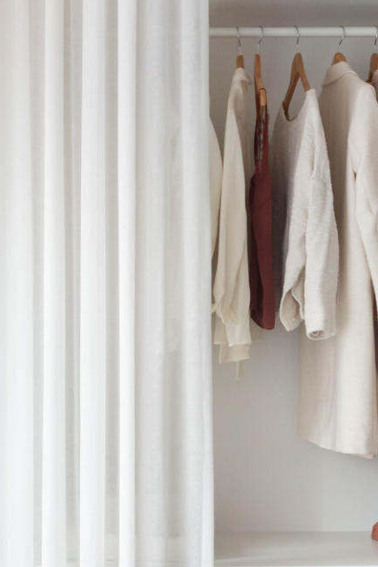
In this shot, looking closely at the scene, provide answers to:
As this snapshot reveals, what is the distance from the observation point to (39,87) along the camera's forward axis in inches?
80.7

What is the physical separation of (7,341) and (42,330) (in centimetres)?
8

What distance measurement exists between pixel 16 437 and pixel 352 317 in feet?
2.89

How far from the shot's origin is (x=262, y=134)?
246cm

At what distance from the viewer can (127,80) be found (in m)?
2.04

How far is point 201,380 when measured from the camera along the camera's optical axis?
2.06 m

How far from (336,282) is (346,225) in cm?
18

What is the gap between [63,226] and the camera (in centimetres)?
201

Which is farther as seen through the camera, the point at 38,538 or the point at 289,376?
the point at 289,376

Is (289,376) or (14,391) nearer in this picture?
(14,391)

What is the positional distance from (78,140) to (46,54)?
19 cm

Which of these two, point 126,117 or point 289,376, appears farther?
point 289,376

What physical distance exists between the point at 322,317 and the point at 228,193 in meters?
0.37

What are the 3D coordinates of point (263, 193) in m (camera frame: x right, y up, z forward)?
(0.18, 0.22, 2.39)

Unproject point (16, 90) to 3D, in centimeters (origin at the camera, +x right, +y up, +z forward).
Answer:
(-36, 40, 201)

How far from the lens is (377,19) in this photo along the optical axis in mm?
2768

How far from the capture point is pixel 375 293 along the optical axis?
229cm

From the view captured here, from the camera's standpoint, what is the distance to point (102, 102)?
2.03 meters

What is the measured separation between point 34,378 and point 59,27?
736mm

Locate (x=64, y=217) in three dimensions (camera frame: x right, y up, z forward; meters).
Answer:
(-0.26, 0.14, 2.03)

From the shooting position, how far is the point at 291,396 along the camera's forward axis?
273 cm
